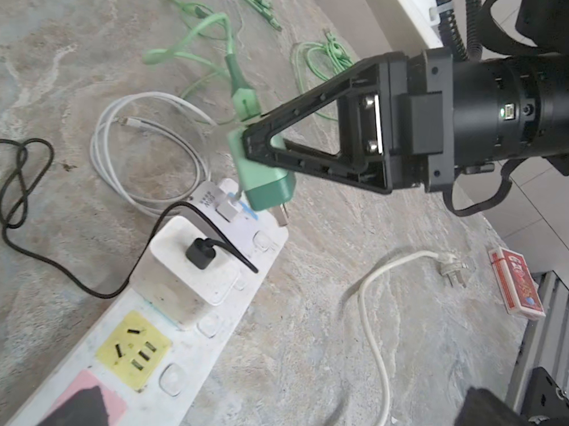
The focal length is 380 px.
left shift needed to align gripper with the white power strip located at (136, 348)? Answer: Yes.
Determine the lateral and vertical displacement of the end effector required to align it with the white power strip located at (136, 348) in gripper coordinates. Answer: Left by 91 millimetres; down by 108 millimetres.
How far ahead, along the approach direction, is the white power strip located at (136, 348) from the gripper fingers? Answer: 116 millimetres.
